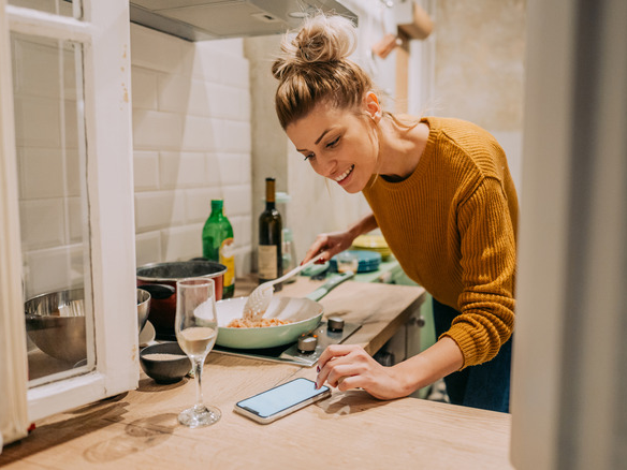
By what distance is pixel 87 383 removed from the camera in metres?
0.81

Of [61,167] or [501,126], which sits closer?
[61,167]

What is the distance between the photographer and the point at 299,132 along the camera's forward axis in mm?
1281

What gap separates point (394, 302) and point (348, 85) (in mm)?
706

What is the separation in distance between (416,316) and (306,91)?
1.08 m

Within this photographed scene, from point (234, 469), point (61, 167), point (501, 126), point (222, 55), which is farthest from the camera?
point (501, 126)

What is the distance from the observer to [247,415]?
0.89 m

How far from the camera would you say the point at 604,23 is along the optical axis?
0.34 meters

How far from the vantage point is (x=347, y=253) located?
2.22m

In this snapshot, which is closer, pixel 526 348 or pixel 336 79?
pixel 526 348

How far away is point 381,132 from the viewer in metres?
1.37

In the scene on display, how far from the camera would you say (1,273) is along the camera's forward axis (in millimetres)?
648

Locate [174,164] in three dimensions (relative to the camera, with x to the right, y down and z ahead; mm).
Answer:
(-455, -230, 1762)

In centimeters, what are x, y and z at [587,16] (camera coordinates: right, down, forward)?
(18, -14, 35)

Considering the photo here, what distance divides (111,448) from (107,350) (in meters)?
0.14

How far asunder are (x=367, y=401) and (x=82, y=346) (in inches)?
19.1

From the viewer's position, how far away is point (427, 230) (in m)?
1.38

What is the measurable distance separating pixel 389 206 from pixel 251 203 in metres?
0.85

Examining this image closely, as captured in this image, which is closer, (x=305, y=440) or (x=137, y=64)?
(x=305, y=440)

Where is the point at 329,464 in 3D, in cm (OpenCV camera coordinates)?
(2, 32, 74)

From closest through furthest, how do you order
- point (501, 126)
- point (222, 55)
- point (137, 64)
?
point (137, 64), point (222, 55), point (501, 126)

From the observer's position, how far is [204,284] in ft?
2.87
